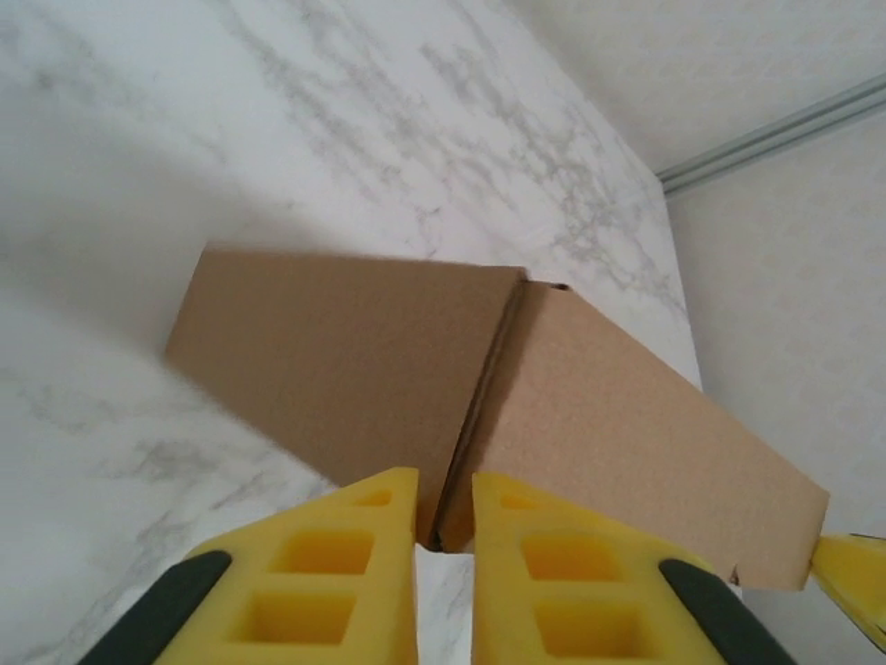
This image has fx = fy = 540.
Can you see if the box at (x=346, y=360) is left of the fingertips?
A: No
B: Yes

B

From where this photo was taken, how far away is the box at (x=346, y=360)?
A: 12.8 centimeters
B: 27.1 centimeters

A

